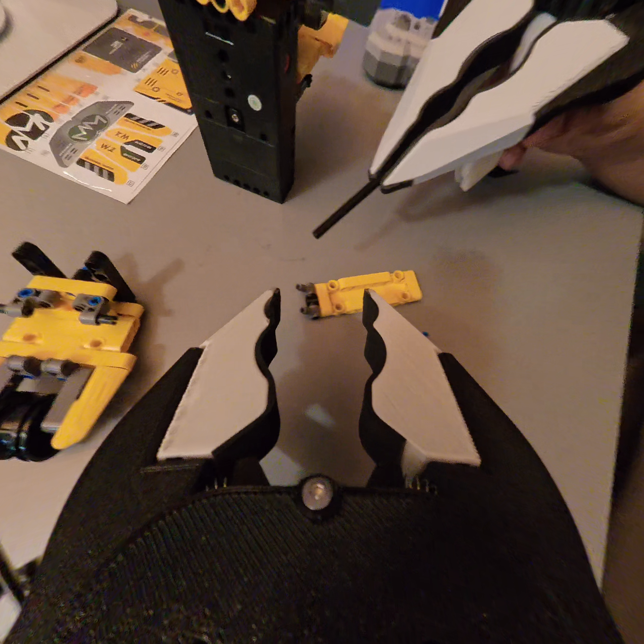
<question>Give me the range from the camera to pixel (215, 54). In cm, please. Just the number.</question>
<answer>12.8</answer>
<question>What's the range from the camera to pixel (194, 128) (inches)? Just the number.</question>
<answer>8.6</answer>
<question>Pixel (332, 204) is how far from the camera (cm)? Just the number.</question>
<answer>21.4</answer>
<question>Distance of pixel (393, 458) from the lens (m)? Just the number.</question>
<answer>0.068</answer>
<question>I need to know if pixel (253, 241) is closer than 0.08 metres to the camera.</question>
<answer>no</answer>
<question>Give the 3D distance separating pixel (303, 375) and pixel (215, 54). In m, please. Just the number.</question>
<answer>0.169</answer>
